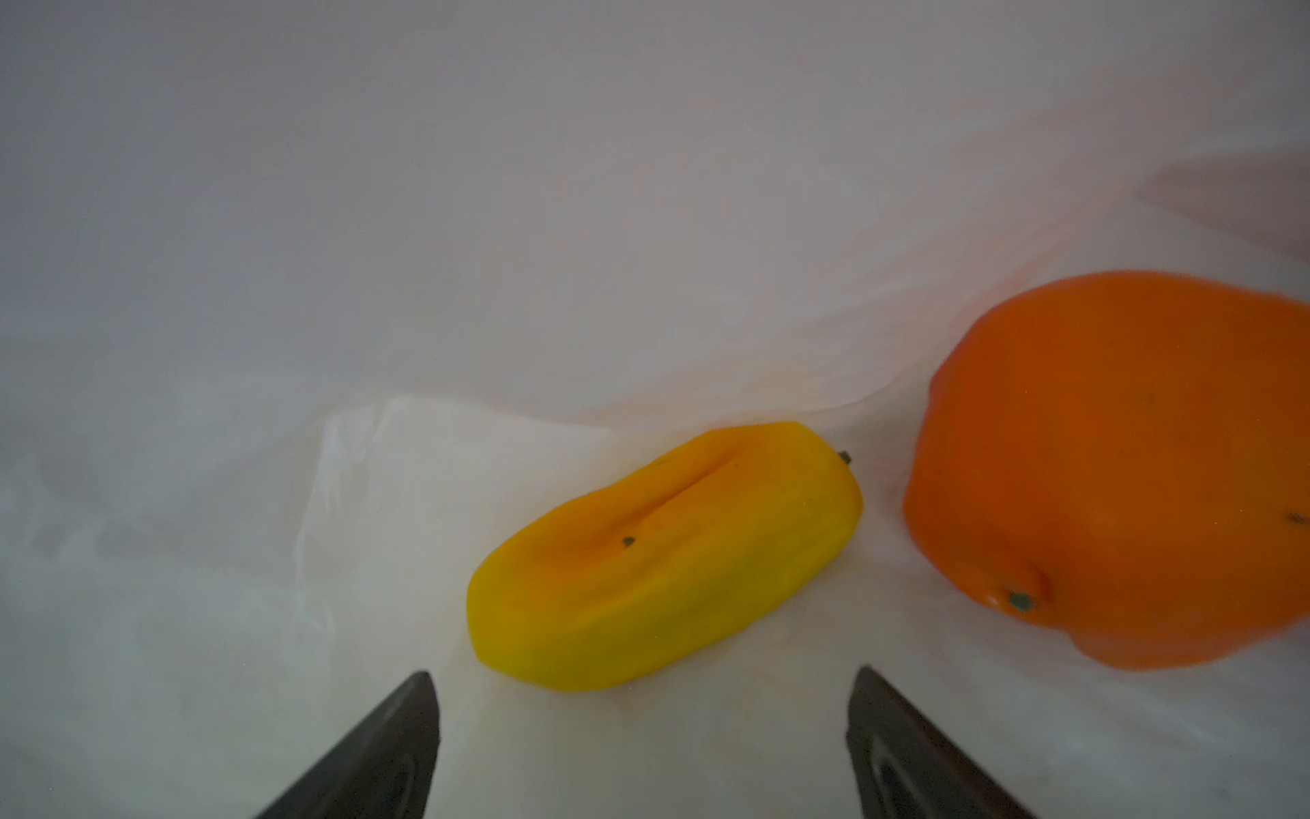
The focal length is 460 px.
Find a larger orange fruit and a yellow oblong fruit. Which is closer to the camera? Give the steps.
Larger orange fruit: at (1113, 468), depth ≈ 8.2 cm
Yellow oblong fruit: at (666, 553), depth ≈ 13.0 cm
Comparison: 8.2 < 13.0
Answer: larger orange fruit
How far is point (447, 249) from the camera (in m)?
0.307
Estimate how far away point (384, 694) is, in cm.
18.7
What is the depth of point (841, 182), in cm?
23.6
